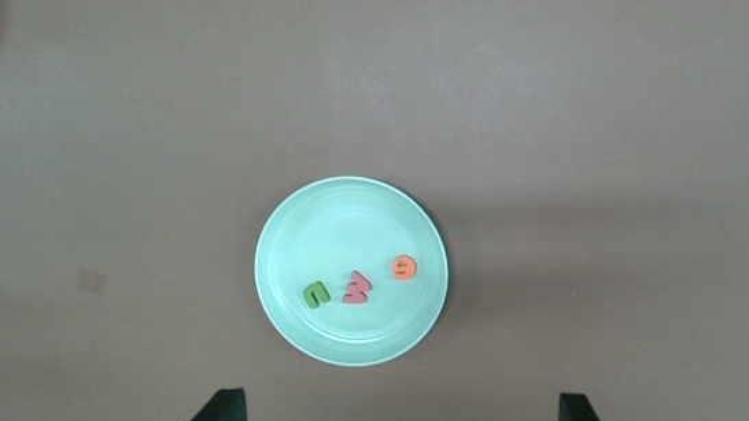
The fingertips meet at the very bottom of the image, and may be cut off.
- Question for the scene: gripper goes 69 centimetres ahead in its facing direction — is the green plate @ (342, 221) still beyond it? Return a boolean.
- false
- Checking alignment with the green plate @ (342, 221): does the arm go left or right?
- The green plate @ (342, 221)? left.
